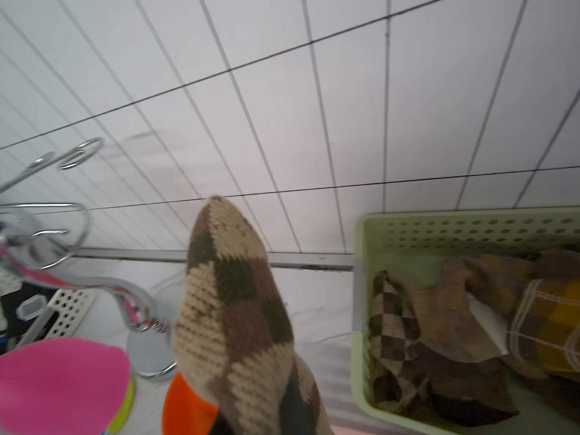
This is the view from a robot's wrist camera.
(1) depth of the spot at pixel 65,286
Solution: Approximately 24.8 cm.
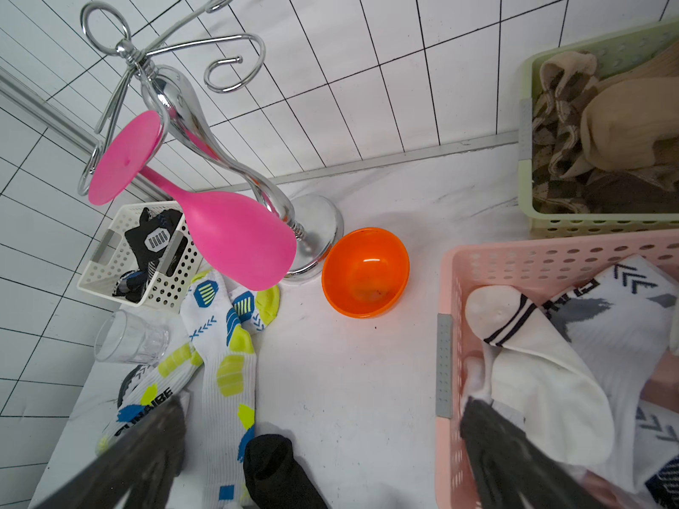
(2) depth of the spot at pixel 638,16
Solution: Approximately 30.5 cm.
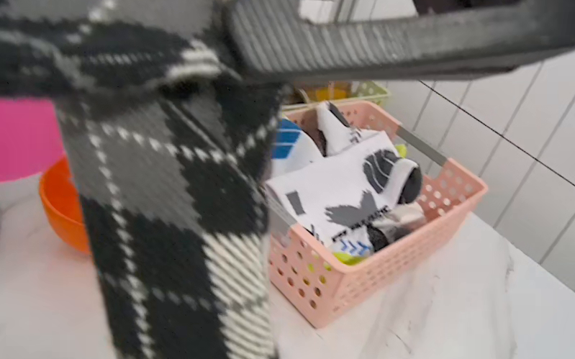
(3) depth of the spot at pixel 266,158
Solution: Approximately 9.7 cm.
